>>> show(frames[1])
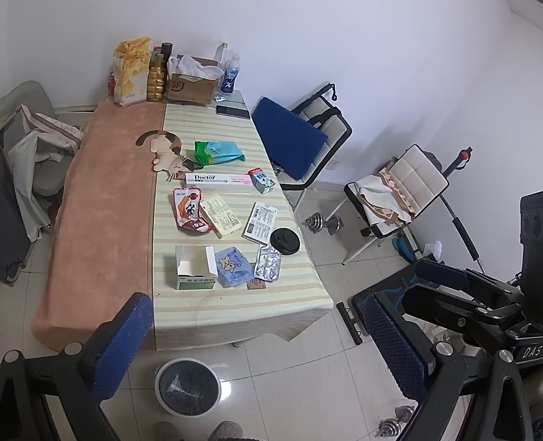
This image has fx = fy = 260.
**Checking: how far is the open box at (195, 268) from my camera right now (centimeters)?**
About 51.8 cm.

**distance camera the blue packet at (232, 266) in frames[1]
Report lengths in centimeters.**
About 60.8 cm.

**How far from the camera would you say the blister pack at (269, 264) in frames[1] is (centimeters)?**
About 68.0 cm.

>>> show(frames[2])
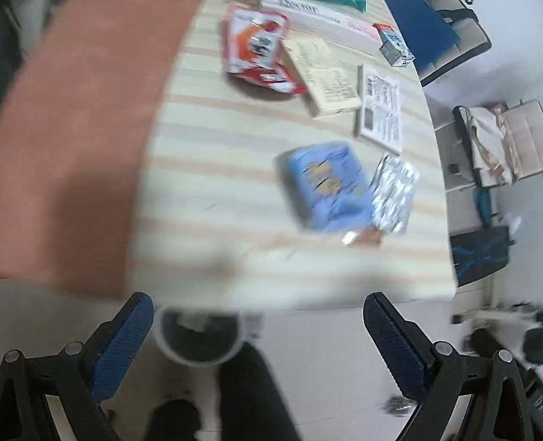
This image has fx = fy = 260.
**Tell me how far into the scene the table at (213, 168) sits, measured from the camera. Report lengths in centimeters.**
About 24.5 cm.

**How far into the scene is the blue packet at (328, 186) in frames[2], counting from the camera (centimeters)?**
About 24.7 cm.

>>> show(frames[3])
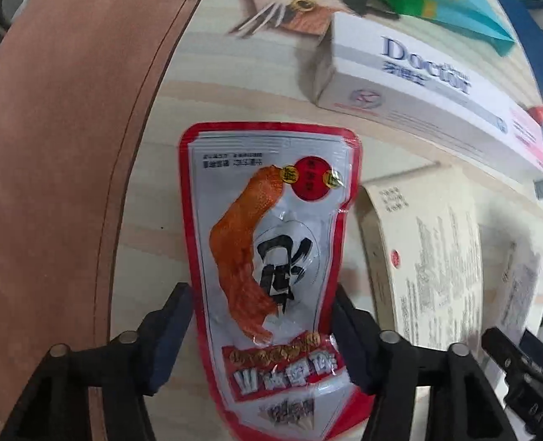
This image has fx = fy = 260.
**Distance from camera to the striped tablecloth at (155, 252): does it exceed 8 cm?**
Yes.

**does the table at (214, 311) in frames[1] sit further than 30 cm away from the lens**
Yes.

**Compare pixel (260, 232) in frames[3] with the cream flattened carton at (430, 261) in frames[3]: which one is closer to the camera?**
Pixel (260, 232) in frames[3].

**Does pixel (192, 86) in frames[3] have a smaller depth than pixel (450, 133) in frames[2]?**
Yes.

